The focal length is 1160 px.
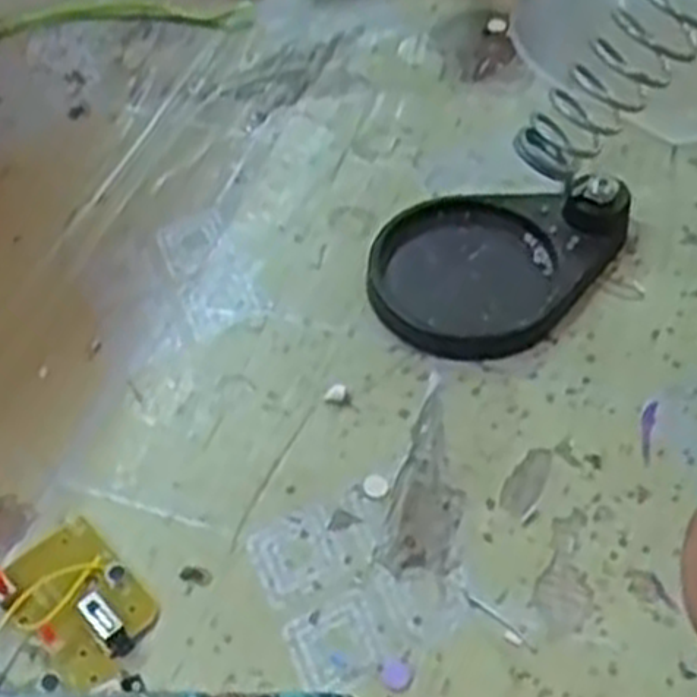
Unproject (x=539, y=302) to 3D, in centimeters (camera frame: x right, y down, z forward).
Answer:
(6.3, -1.5, 38.5)

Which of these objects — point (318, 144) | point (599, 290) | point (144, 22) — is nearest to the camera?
point (599, 290)

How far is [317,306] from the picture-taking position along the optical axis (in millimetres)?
396

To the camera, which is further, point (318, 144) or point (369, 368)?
point (318, 144)

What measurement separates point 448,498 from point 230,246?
0.128 metres

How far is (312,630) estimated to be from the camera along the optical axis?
0.323 meters

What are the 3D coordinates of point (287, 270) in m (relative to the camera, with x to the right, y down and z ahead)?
(-0.022, -0.028, 0.409)

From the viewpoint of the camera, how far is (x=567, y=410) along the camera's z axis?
36.6 cm

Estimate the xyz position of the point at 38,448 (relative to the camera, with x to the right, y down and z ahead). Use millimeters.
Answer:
(-97, 31, 361)

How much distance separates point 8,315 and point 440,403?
15.0 centimetres

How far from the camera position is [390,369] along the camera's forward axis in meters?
0.379

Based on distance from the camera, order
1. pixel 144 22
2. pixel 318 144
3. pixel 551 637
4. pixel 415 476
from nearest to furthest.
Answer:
pixel 551 637 → pixel 415 476 → pixel 318 144 → pixel 144 22

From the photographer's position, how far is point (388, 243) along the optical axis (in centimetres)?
39.5

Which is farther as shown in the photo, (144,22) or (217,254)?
(144,22)

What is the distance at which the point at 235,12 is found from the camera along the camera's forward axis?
499mm

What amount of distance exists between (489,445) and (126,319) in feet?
0.426

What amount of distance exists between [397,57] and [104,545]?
249 millimetres

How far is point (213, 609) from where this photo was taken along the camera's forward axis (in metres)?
0.327

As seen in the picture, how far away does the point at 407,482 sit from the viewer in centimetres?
35.1

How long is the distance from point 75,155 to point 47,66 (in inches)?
2.42

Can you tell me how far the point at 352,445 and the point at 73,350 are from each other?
10.0cm

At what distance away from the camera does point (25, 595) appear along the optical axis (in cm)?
32.5
